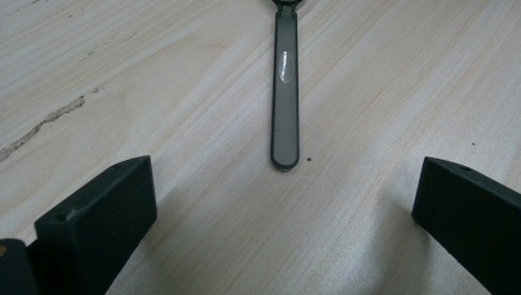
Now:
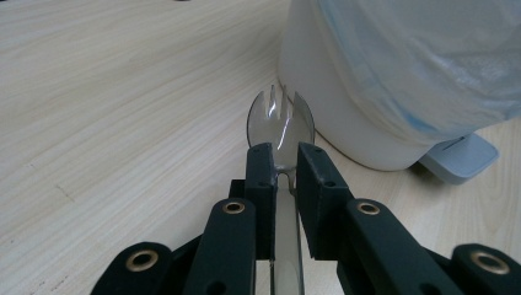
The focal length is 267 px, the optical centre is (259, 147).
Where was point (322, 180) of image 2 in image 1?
on the gripper
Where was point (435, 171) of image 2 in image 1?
out of view
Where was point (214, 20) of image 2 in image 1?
out of view
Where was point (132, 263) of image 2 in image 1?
on the gripper
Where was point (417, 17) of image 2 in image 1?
out of view
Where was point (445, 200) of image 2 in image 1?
out of view
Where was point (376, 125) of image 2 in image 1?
out of view
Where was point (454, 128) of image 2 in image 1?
out of view
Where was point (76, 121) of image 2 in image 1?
out of view
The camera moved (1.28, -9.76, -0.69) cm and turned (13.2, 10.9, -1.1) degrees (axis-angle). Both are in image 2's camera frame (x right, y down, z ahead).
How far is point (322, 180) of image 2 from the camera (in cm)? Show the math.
Same point in image 1: it moves with the camera, so can't triangulate
Estimated depth ≈ 7.7 cm
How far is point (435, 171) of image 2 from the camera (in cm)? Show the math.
Same point in image 1: out of view, so can't triangulate
Estimated depth ≈ 20.7 cm
